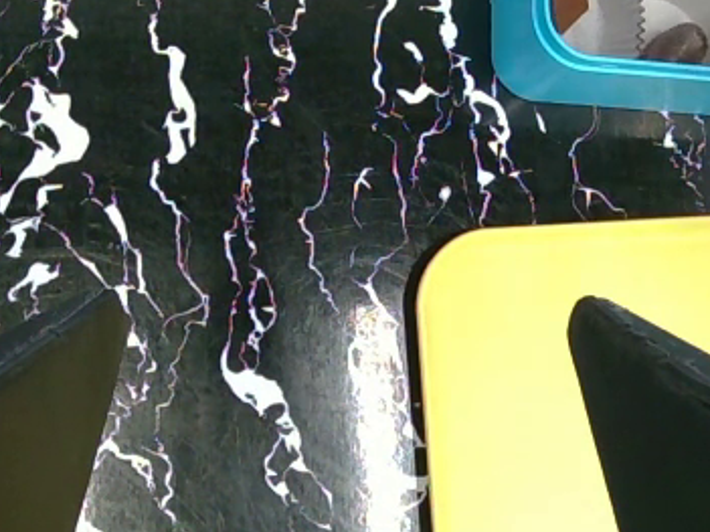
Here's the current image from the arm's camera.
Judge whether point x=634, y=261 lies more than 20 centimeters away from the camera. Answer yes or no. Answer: Yes
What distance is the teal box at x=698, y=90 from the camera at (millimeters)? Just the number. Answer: 347
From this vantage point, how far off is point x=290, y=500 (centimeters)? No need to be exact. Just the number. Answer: 34
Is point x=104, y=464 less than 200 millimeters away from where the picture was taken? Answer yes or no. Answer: No
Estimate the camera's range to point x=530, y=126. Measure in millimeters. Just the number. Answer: 371
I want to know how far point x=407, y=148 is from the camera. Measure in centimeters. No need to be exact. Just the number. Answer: 36
